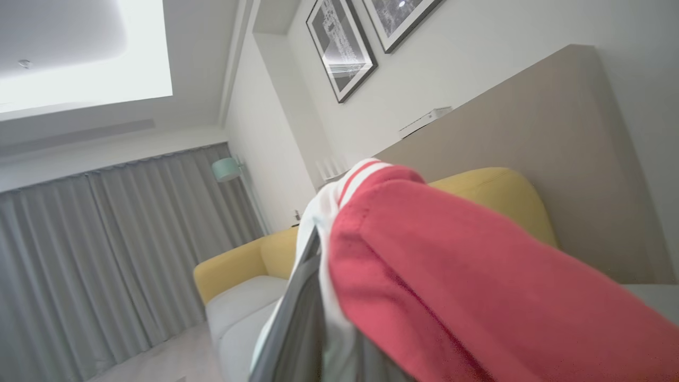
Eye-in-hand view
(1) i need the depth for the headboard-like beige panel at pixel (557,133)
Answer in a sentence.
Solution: The headboard-like beige panel at pixel (557,133) sits about 2.2 feet away.
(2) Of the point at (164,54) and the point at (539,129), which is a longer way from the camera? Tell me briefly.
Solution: Farther: the point at (164,54)
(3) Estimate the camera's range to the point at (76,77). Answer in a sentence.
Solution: The depth is 6.6 feet.
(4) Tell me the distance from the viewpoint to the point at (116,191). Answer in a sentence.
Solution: I'd say 9.4 feet.
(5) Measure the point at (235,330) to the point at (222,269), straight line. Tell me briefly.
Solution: 4.6 feet or so.
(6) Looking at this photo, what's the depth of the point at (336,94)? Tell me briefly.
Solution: 5.6 feet, roughly.
